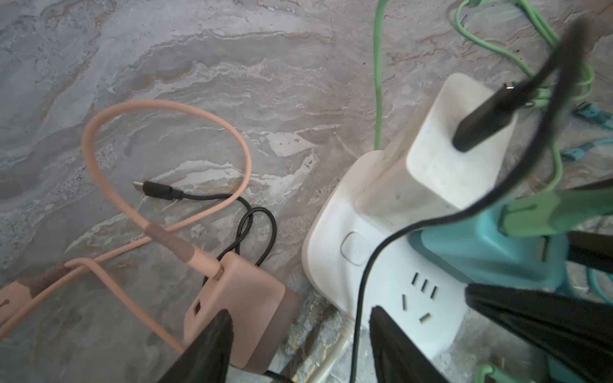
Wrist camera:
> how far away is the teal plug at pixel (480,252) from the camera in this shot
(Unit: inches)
about 3.5 in
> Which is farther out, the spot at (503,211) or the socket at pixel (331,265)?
the socket at pixel (331,265)
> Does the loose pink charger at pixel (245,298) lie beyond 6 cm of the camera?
yes
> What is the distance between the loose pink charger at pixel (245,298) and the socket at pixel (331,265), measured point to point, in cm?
about 4.7 cm
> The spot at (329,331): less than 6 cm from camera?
no
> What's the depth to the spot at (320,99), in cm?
about 18.3 cm
